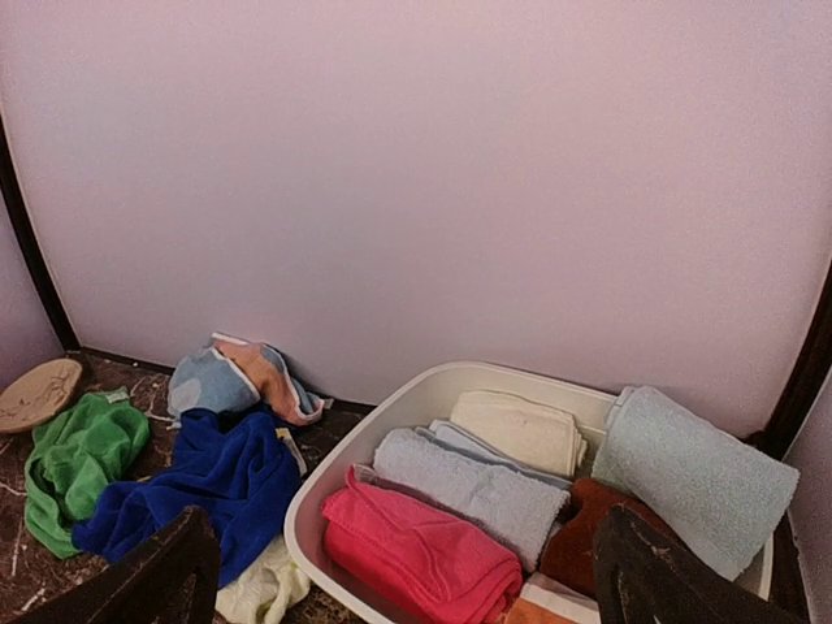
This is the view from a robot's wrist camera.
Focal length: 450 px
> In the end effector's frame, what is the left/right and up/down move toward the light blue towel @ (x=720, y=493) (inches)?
Shift 8.5 inches right and 4.9 inches down.
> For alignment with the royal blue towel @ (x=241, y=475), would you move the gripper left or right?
Hmm, left.
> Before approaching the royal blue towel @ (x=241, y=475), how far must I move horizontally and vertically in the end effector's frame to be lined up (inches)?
Shift 5.8 inches left and 7.8 inches down.
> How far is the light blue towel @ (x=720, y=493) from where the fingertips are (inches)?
Approximately 10.6 inches.
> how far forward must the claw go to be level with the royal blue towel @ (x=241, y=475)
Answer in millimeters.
201 millimeters in the pointing direction.
